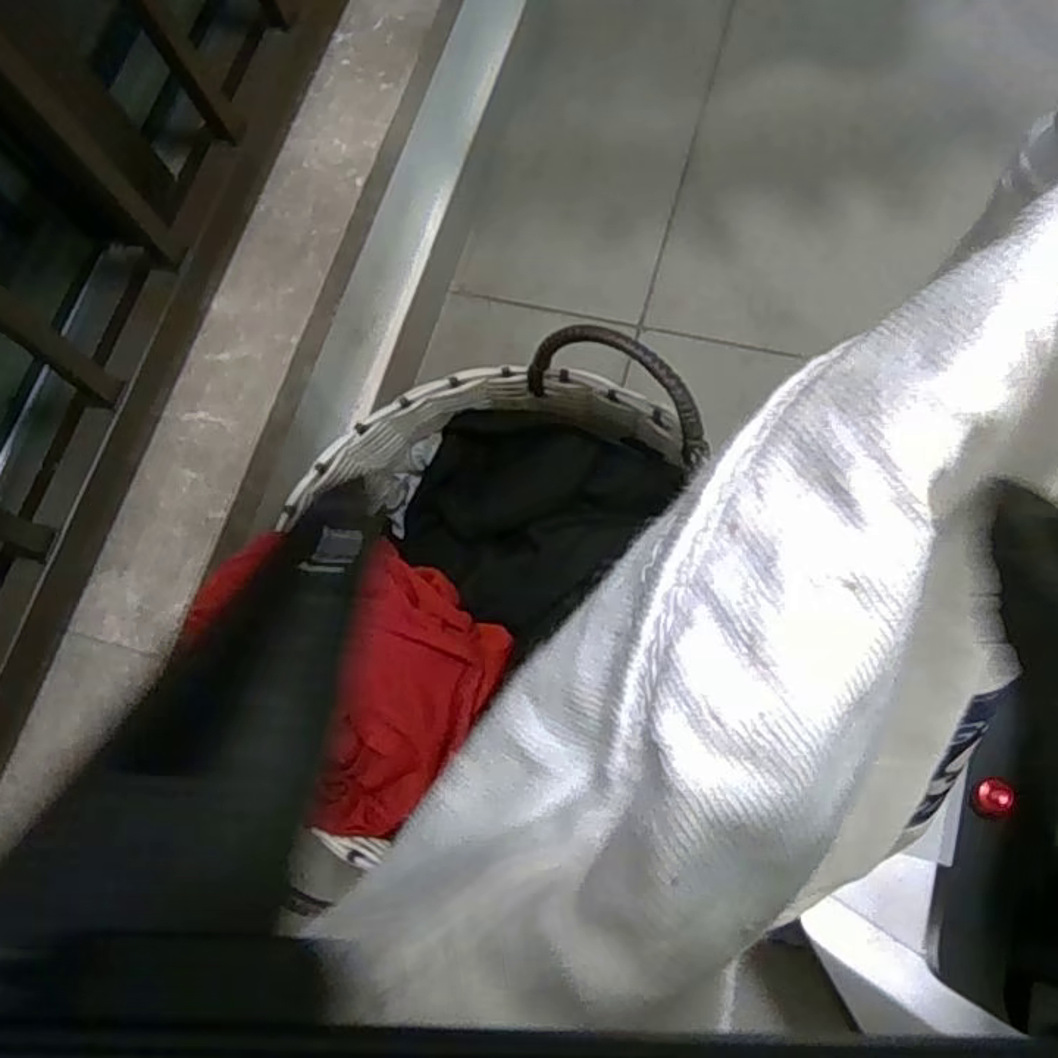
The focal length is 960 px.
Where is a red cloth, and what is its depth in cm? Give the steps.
Location: (423, 666)
Edge pixels: (383, 837), (445, 579)
Size in the image = √((445 - 383)² + (837 - 579)²) = 265 px
Actual size ≈ 18.0 cm
Distance = focal length × actual size / size in the image = 960 × 18.0 / 265 = 65.2 cm
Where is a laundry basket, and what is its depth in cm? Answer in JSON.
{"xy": [573, 394], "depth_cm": 70.7}
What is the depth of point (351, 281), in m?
0.915
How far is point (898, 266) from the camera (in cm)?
108.3
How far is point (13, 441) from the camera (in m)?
0.742
